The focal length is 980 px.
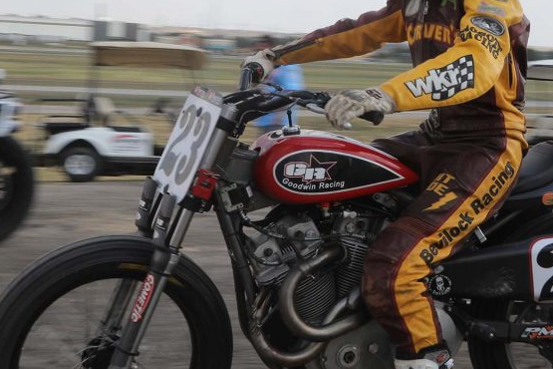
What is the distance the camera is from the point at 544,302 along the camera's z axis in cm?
388

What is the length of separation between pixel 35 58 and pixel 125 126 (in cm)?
1218

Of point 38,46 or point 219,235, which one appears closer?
point 219,235

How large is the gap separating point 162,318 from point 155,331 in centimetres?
5

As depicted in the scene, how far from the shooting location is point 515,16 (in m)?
3.57

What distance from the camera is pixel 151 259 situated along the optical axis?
11.2 ft

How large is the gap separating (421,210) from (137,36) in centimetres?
1554

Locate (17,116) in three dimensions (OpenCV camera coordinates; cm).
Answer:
(-189, -50, 734)

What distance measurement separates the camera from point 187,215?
3.44 metres

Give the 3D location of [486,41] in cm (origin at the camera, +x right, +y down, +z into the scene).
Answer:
(75, -51, 344)

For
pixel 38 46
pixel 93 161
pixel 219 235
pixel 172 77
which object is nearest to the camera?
pixel 219 235

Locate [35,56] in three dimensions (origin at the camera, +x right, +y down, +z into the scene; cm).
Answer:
(-599, -320, 2490)

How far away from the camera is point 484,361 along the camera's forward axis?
13.1 ft

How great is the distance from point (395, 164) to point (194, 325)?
3.14 feet

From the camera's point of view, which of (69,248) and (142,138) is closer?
(69,248)

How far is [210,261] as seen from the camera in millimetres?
7116

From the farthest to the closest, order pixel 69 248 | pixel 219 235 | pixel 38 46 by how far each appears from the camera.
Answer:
pixel 38 46 > pixel 219 235 > pixel 69 248

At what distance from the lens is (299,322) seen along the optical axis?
3517mm

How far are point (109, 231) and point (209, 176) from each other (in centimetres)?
496

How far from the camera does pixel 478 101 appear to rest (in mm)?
3761

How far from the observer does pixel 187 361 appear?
11.7 feet

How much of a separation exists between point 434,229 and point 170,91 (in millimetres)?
18303

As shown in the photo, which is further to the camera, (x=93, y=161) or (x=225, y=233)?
(x=93, y=161)
